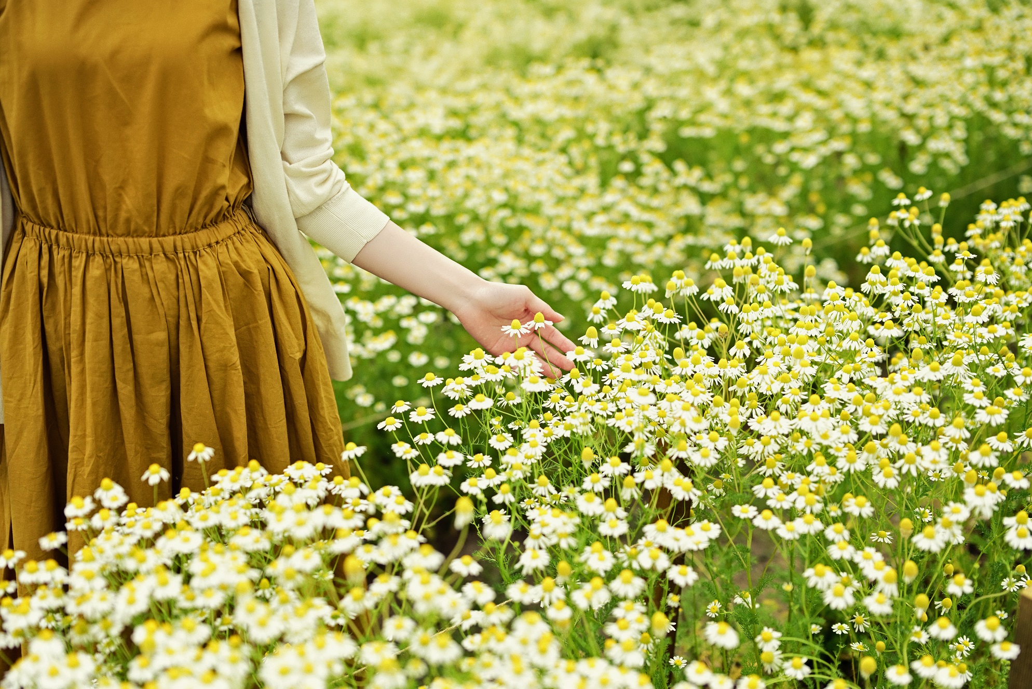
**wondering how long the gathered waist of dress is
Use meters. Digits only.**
0.28

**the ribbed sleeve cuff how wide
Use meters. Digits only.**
0.11

